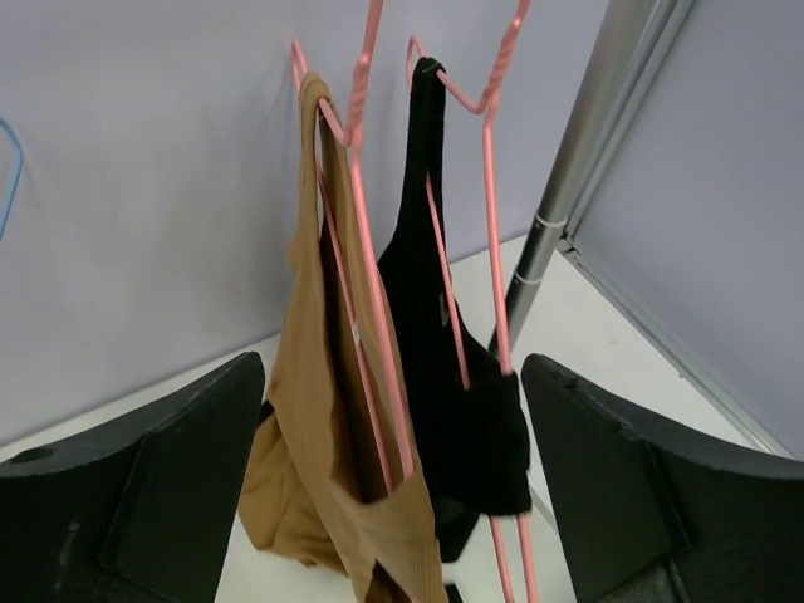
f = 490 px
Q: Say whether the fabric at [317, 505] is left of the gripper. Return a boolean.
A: True
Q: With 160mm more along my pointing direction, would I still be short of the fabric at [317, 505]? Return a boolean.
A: False
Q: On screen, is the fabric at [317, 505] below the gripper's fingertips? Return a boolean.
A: True
